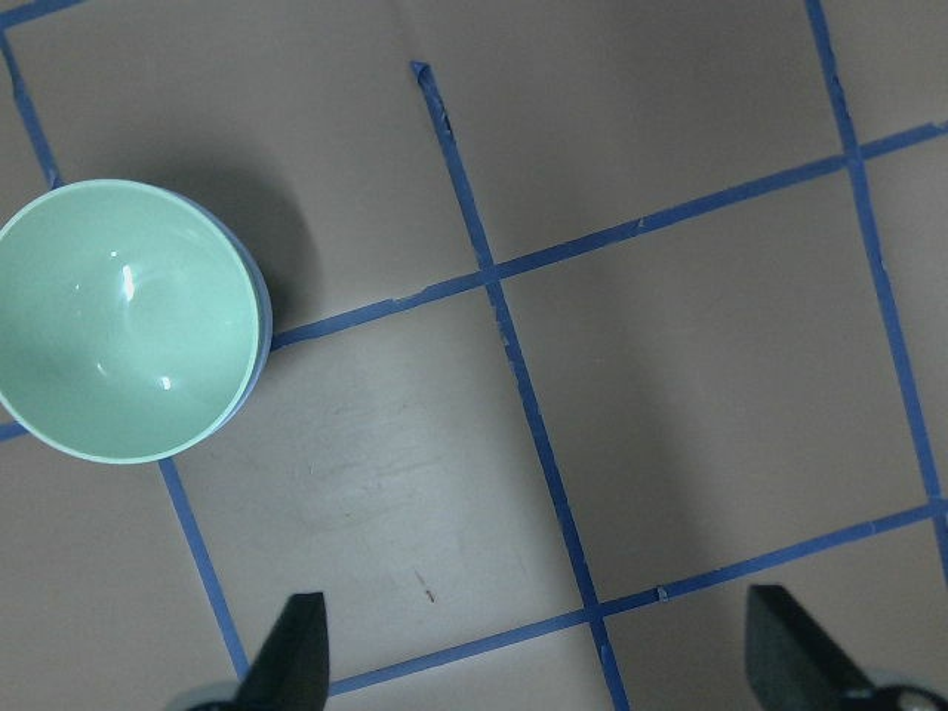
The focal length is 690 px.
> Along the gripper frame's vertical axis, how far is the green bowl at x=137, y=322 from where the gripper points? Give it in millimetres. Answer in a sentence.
Move 49 mm up.
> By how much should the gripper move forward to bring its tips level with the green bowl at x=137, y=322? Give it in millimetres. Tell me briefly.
Around 274 mm to go.
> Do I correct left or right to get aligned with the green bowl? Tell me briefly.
Left, no doubt.
